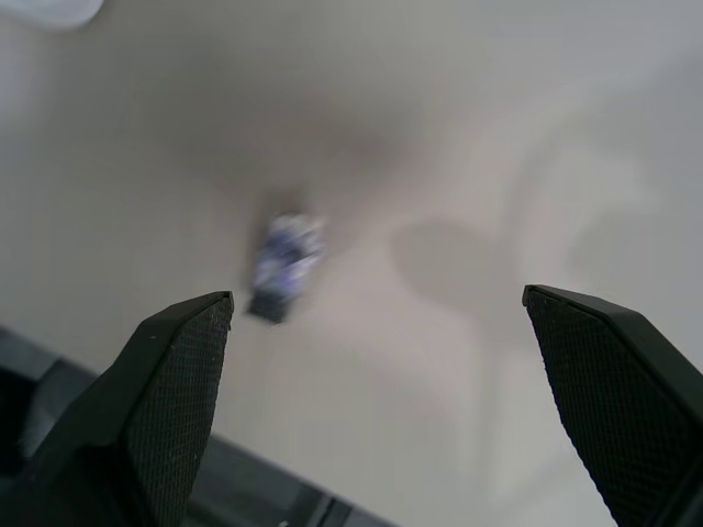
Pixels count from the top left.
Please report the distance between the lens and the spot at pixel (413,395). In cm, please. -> 18.5 cm
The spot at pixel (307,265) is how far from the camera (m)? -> 0.181 m
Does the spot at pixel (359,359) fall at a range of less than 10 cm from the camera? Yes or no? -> No
